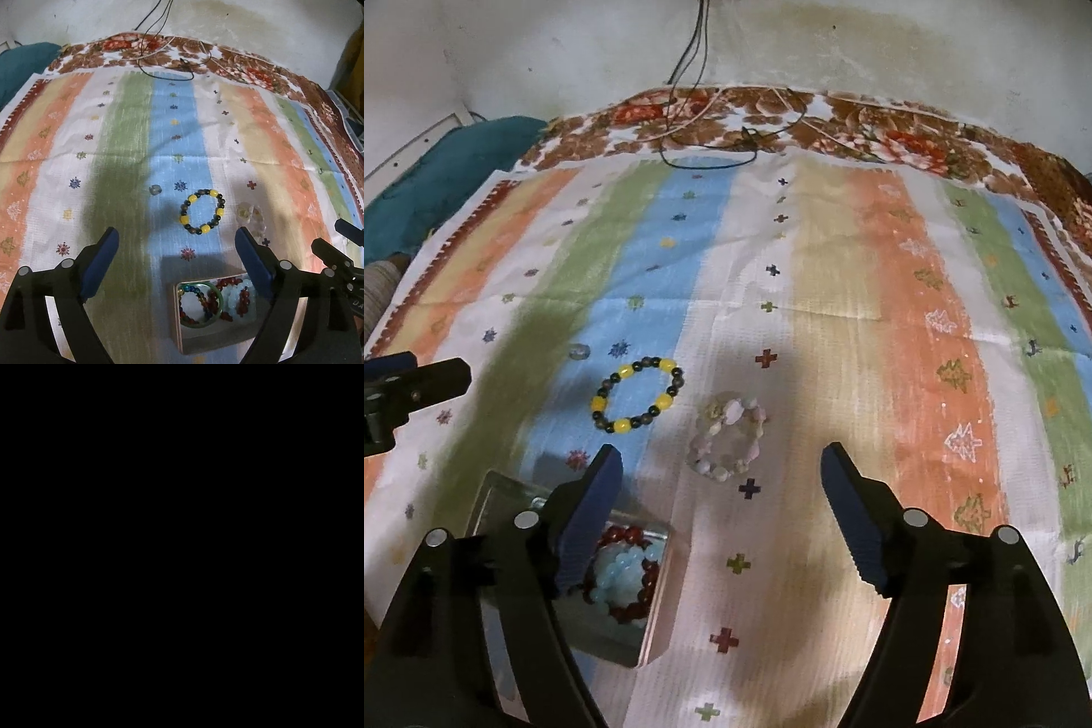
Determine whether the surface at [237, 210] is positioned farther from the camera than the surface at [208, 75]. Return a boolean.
False

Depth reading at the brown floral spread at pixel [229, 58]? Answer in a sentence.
Its depth is about 0.641 m.

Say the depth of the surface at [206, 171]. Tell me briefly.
Estimated at 0.322 m.

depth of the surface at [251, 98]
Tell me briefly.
Roughly 0.537 m from the viewpoint.

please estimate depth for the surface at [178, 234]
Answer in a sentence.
Its depth is about 0.251 m.

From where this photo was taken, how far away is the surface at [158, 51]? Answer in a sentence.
Its depth is about 0.594 m.

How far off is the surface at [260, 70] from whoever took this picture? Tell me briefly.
0.664 m or so.

